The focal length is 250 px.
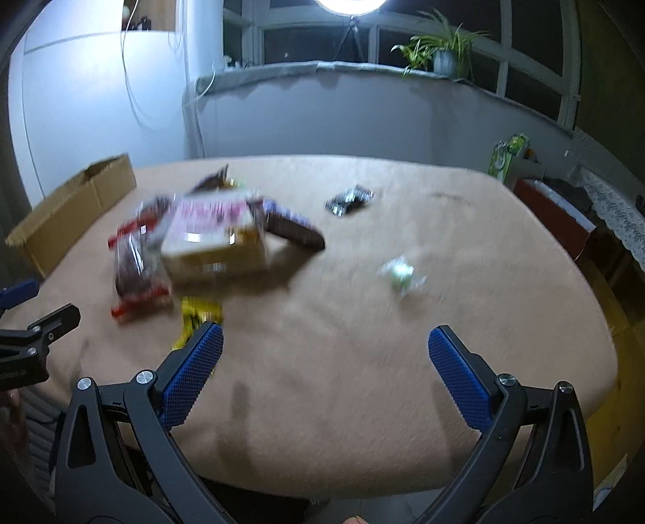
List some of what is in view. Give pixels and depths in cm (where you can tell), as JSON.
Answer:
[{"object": "red box", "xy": [556, 218]}, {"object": "small green candy", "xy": [401, 274], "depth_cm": 17.3}, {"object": "large pink-labelled bread bag", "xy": [214, 230], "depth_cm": 17.7}, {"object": "dark packet", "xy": [349, 200], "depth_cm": 26.7}, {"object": "potted plant", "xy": [440, 57], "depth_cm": 54.1}]

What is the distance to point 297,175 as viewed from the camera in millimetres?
336

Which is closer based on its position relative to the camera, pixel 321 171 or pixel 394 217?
pixel 394 217

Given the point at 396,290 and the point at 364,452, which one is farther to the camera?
the point at 396,290

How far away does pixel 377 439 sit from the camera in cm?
9.7

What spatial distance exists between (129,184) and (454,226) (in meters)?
0.500

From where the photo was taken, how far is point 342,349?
0.460ft

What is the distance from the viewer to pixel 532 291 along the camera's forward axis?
0.167 m

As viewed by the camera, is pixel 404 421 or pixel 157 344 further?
pixel 157 344

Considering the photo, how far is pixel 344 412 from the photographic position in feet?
0.362

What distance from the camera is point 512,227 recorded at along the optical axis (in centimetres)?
24.7

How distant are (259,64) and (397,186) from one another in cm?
144.7

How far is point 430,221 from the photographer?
0.821 ft

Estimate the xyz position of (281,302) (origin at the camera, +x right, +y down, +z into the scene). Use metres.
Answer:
(-0.029, 0.033, 0.167)

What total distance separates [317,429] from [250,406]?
0.038 m

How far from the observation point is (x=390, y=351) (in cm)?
13.8

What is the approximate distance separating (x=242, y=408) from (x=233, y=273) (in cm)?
10.6

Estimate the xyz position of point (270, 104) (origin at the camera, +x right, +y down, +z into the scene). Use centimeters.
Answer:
(-17.2, -48.9, 69.0)
